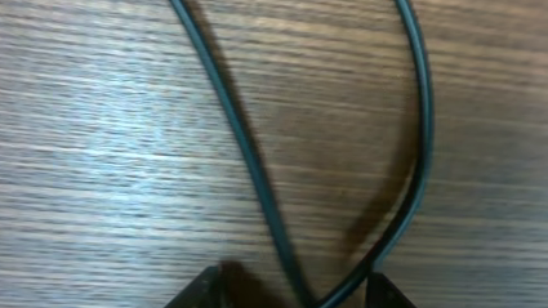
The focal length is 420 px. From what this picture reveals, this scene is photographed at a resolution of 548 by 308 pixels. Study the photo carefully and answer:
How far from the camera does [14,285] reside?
0.338 feet

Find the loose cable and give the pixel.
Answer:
(423, 121)

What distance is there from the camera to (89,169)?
0.338 ft

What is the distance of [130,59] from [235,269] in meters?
0.057

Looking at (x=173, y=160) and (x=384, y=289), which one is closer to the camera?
(x=384, y=289)

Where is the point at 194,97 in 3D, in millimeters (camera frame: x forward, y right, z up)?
(103, -19, 14)

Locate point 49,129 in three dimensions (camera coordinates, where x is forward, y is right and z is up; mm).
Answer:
(102, -53, 6)

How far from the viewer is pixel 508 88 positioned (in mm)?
105

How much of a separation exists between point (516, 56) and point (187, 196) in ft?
0.301

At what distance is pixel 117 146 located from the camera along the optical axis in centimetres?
10.3

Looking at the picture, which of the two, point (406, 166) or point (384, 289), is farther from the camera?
point (406, 166)

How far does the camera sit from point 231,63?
4.06 inches

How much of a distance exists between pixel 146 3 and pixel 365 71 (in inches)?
2.22

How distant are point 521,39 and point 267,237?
0.084m

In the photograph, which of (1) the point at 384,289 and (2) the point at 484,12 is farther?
(2) the point at 484,12

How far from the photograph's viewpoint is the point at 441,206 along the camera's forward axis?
0.344ft

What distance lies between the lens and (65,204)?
103mm

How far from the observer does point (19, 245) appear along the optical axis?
0.103 meters
